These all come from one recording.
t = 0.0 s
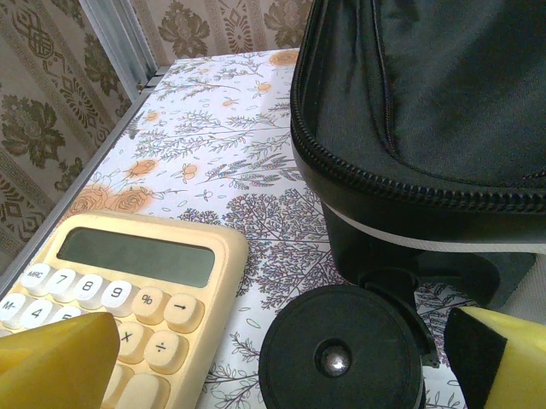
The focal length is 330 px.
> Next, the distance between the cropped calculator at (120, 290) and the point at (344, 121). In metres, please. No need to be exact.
That's roughly 0.14 m.
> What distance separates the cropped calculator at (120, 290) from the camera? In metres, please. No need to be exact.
Somewhere near 0.17 m.
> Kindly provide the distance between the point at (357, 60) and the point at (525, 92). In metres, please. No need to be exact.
About 0.08 m.
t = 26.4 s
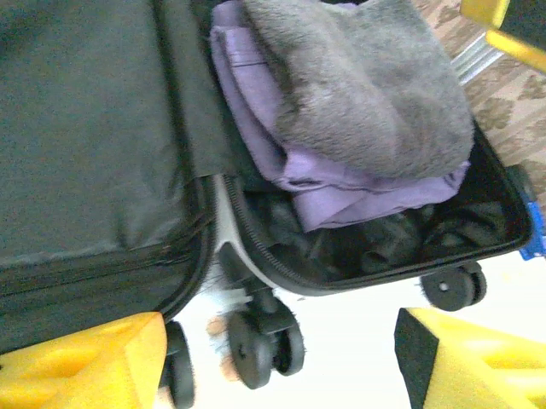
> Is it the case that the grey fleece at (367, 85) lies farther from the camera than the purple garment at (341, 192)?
No.
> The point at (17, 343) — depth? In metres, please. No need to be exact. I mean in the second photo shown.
The depth is 0.14 m.
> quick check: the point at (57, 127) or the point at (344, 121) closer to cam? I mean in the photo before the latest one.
The point at (344, 121) sits closer.
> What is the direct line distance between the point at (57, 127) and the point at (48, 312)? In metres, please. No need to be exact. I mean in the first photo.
I'd say 0.25 m.
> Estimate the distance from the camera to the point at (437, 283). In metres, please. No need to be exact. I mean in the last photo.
It's 0.38 m away.
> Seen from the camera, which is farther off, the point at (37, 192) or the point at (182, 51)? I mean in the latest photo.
Farther: the point at (182, 51)
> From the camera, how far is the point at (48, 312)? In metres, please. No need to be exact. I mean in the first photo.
0.17 m.
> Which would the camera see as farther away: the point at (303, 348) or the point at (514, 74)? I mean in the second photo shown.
I'd go with the point at (514, 74).
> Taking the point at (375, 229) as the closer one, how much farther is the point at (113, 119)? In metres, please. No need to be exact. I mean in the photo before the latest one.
Just about 0.34 m.
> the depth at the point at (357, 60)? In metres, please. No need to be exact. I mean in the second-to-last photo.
It's about 0.17 m away.
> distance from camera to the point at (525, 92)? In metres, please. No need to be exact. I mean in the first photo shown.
Depth: 0.15 m.
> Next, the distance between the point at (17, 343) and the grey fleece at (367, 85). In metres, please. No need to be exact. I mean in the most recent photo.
Looks like 0.26 m.
